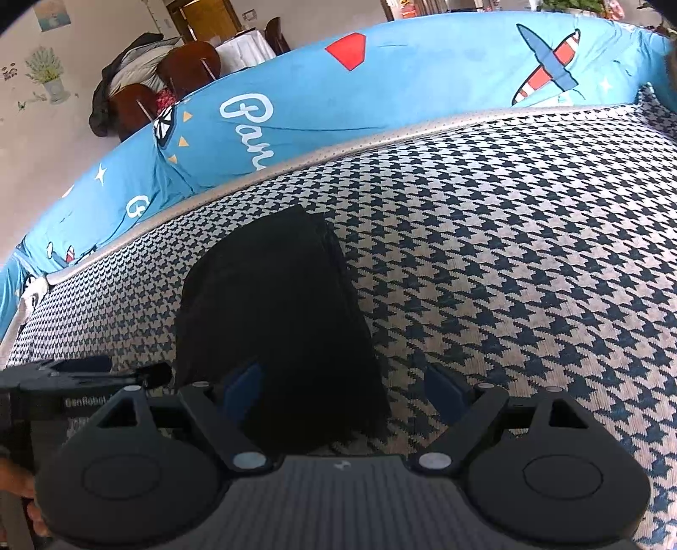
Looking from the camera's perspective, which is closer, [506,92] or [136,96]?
[506,92]

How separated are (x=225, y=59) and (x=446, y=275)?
197.0 centimetres

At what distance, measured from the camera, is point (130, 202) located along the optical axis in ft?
1.654

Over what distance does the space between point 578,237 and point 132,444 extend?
11.62 inches

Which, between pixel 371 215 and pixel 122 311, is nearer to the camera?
pixel 371 215

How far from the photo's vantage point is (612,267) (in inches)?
6.84

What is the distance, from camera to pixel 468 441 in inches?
2.43

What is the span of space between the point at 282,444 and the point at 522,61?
1.788ft

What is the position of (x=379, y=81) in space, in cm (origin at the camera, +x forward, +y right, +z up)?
(36.9, 5.4, 29.9)

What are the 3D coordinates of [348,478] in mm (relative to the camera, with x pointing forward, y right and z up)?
(52, 1, -35)

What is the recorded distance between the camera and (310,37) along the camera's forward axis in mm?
2696

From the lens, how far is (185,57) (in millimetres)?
1140

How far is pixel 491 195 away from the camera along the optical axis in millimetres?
266

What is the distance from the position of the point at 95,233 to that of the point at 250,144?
447mm

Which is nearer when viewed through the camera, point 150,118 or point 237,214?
point 237,214

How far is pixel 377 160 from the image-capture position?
369 mm

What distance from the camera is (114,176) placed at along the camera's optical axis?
479mm
